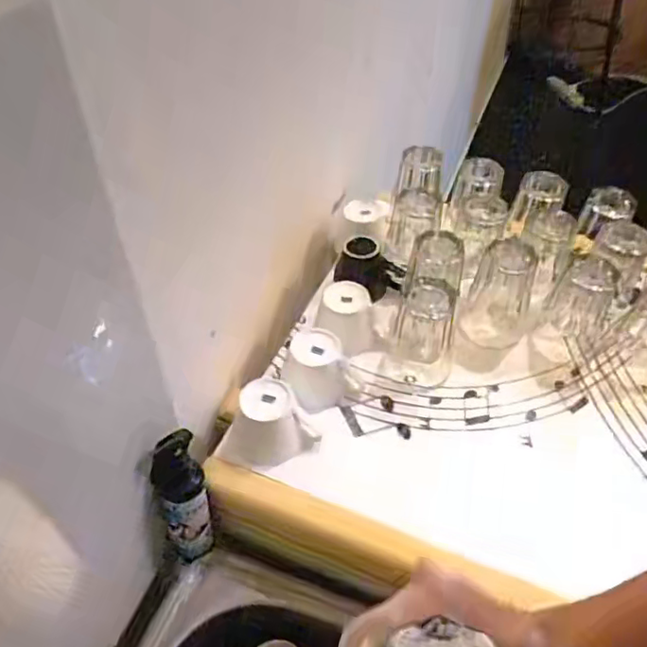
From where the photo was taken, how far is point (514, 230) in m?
0.87

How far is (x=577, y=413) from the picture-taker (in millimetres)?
723

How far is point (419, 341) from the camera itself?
773 millimetres

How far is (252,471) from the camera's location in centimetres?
66.8

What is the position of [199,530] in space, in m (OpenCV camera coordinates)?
(-0.137, 0.228, 0.655)

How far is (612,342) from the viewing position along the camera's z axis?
2.489ft

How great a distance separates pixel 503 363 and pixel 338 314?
225 millimetres

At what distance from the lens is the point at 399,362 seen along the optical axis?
0.76 m

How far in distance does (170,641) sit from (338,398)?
1.063 feet

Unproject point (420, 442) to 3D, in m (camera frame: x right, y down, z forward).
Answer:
(0.114, 0.140, 0.701)

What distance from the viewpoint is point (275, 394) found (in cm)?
67.0

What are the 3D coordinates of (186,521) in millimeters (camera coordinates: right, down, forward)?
(-149, 216, 646)

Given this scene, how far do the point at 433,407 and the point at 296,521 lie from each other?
21.5cm

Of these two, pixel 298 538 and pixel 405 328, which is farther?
pixel 405 328

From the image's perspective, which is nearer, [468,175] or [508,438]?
[508,438]

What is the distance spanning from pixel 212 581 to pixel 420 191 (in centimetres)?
57.7

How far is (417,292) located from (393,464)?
0.20m

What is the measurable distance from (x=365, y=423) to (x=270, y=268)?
0.42 meters

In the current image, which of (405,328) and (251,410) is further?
(405,328)

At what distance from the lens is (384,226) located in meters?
0.91

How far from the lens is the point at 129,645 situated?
2.064ft
